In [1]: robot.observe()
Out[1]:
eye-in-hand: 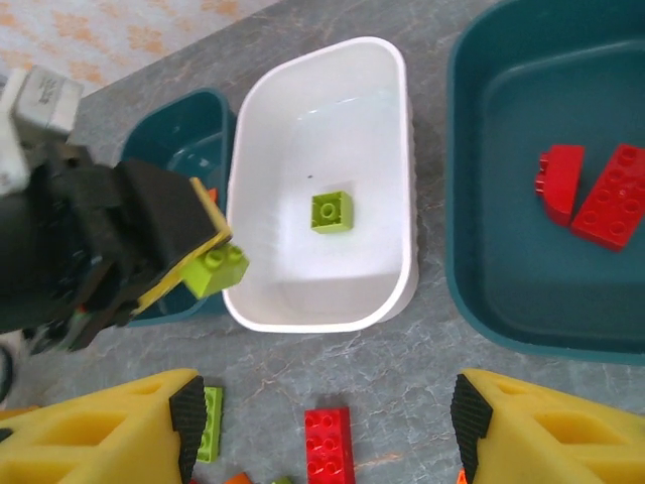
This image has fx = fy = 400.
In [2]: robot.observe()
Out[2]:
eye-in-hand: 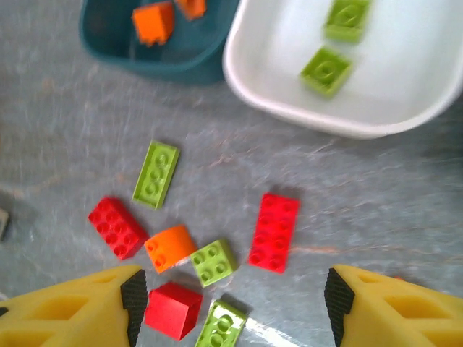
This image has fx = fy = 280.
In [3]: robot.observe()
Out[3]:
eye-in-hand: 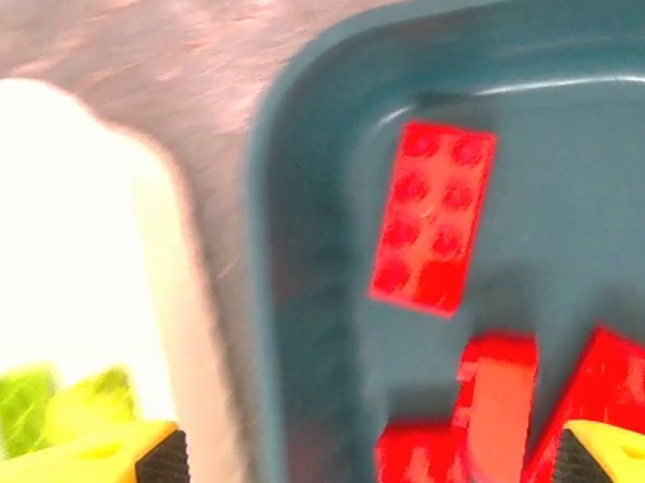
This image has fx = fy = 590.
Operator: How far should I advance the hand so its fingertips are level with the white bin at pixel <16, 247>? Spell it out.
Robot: Eighteen centimetres
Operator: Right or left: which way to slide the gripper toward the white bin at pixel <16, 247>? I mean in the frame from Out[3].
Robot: Left
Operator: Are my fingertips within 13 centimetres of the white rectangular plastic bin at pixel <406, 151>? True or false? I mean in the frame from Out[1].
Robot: False
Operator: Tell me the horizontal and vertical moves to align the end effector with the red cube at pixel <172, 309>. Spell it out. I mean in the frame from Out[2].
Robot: Left: five centimetres and down: fourteen centimetres
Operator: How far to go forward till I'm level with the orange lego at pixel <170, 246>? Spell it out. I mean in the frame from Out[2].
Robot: Fourteen centimetres
